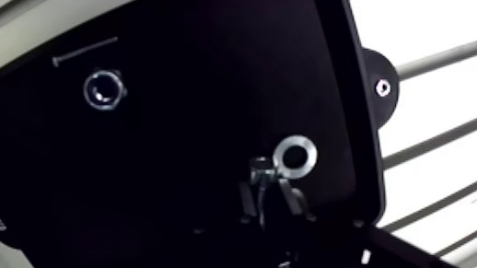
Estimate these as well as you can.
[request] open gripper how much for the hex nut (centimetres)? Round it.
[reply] 2 centimeters.
